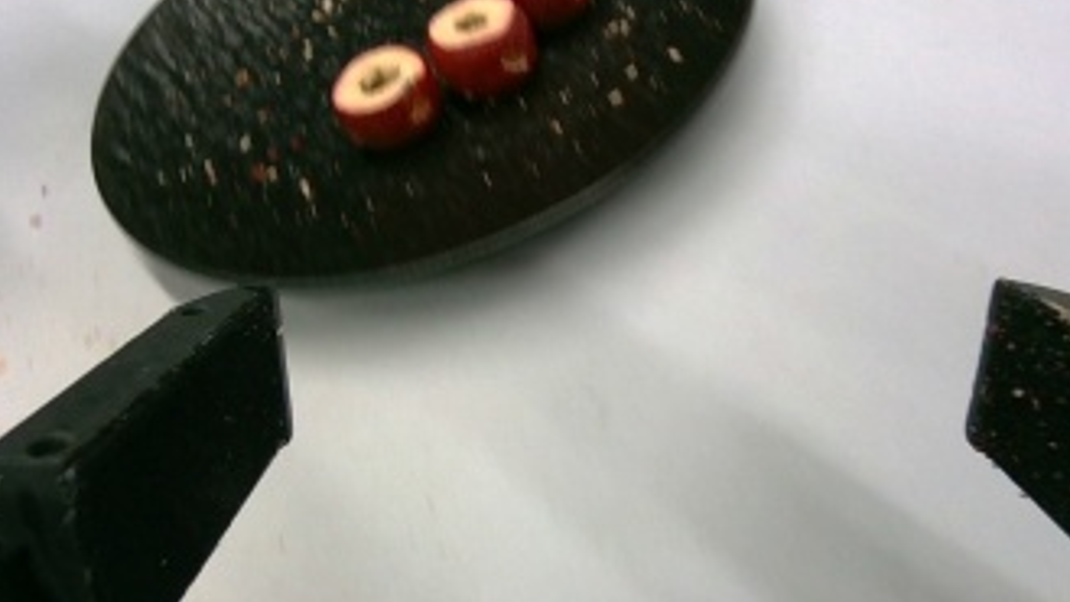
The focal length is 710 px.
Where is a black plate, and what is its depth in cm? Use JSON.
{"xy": [239, 187], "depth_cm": 20.1}
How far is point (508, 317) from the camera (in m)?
0.17
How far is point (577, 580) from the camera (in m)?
0.14
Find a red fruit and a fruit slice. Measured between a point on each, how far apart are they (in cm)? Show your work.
Red fruit: at (388, 99), depth ~ 18.9 cm
Fruit slice: at (482, 50), depth ~ 19.4 cm
Gap in the image plane ~ 2.9 cm
Depth gap = 19.4 - 18.9 = 0.5 cm
Distance = sqrt(gap in the image plane**2 + depth gap**2) = sqrt(2.9**2 + 0.5**2) = 2.9 cm
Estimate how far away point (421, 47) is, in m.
0.23
